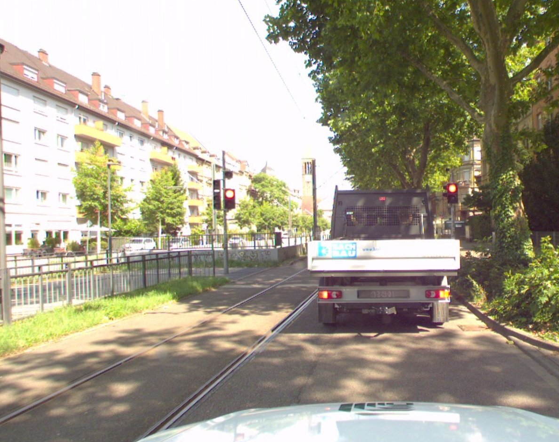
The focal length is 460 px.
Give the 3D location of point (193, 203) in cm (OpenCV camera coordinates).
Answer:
(-1342, -280, 8073)

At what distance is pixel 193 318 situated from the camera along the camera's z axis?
873 centimetres

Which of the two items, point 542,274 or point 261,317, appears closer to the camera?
point 542,274

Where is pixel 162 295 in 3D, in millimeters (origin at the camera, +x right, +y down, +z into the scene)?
(-2456, 1637, 10866)

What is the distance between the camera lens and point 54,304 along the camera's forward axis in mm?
11026

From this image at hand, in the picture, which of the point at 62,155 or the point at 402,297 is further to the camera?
the point at 62,155

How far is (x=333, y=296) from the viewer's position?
667cm

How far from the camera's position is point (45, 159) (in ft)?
160

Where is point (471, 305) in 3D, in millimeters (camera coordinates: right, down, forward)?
(3667, 1591, 8134)

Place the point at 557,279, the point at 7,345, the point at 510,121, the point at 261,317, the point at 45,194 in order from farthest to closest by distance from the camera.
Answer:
the point at 45,194, the point at 510,121, the point at 261,317, the point at 7,345, the point at 557,279

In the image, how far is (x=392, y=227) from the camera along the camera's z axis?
8502 mm

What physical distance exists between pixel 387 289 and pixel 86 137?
5300 centimetres

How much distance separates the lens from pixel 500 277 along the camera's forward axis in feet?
27.8

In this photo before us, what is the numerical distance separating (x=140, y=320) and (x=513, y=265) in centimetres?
717

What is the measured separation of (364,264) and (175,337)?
3.05 meters

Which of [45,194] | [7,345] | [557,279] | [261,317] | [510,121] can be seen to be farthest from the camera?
[45,194]

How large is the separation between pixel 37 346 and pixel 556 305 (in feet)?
23.4

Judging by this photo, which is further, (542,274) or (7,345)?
(7,345)

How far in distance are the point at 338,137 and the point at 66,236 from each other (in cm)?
3433

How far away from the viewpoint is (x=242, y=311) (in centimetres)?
916

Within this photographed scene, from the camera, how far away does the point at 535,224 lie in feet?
81.4

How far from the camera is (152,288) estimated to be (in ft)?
40.3

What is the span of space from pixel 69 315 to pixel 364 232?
214 inches
